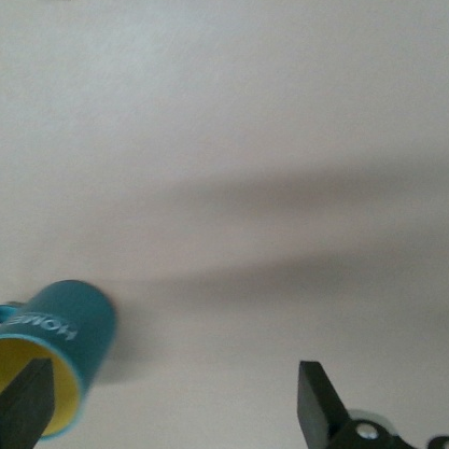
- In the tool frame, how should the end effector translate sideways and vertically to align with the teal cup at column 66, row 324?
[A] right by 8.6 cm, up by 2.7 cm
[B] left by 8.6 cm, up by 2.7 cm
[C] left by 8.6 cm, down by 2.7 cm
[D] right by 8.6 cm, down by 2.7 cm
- [C] left by 8.6 cm, down by 2.7 cm
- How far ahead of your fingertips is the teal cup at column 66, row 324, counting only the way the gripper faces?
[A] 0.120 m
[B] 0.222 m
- [A] 0.120 m
